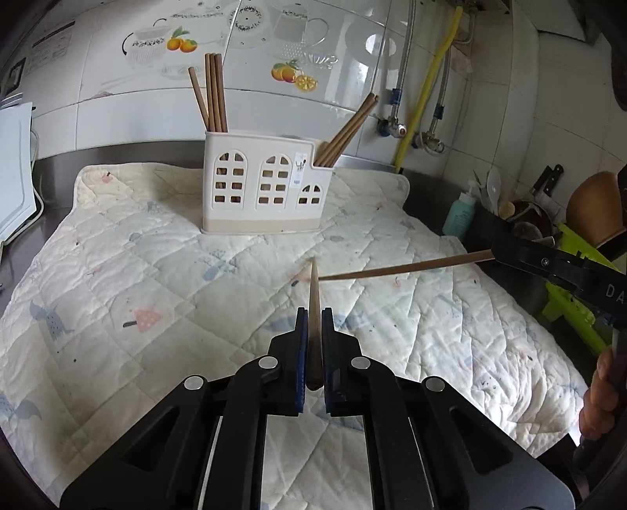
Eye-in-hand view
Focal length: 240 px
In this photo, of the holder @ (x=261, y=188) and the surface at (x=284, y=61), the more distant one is the surface at (x=284, y=61).
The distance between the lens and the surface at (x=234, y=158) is 28.0 centimetres.
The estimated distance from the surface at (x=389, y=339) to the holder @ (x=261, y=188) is 24.6 centimetres.
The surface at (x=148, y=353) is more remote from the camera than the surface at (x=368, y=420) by 8.8 centimetres.
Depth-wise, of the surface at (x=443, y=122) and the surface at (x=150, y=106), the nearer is the surface at (x=150, y=106).
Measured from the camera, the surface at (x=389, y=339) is 21.9 centimetres away.
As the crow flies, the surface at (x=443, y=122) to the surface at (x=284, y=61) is 47.1 centimetres.
